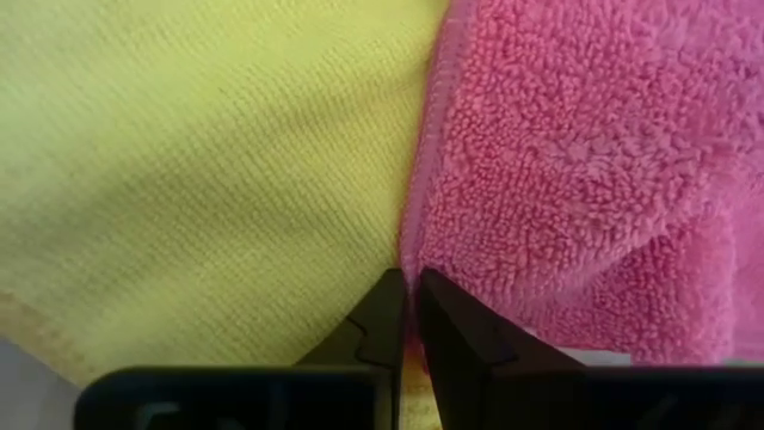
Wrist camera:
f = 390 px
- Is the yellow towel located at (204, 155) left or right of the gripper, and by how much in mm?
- Left by 47 mm
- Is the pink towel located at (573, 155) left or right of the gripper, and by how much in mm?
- Right by 40 mm
